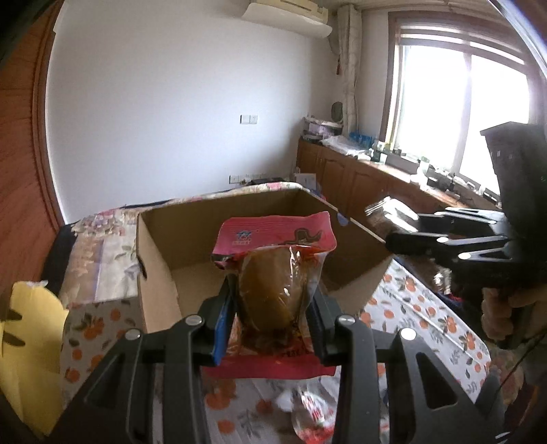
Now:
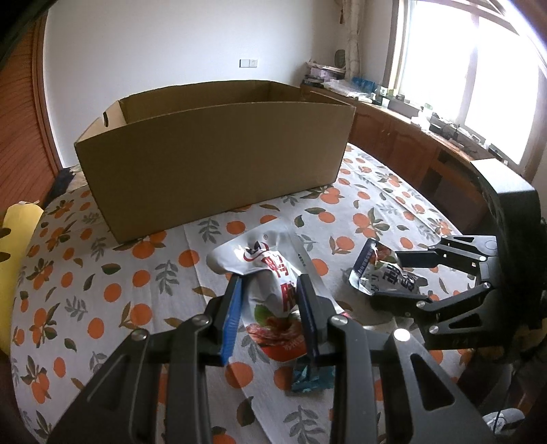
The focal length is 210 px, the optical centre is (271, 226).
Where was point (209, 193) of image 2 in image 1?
hidden
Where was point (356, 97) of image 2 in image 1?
[356, 156]
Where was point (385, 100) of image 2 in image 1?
[382, 155]
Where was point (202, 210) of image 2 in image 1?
hidden
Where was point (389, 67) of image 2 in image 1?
[386, 120]
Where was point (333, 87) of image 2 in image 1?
[332, 144]
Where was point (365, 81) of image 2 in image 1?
[362, 136]
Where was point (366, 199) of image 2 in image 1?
[391, 319]
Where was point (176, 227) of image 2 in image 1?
[244, 378]
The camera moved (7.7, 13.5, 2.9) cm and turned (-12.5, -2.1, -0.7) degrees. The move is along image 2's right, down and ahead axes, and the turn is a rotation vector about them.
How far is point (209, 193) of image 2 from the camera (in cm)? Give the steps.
Match in image 1: hidden, so can't triangulate
Depth: about 20.9 cm
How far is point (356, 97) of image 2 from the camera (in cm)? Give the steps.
Match in image 1: (356, 156)
Lens distortion: too large to triangulate
Depth: about 132.2 cm
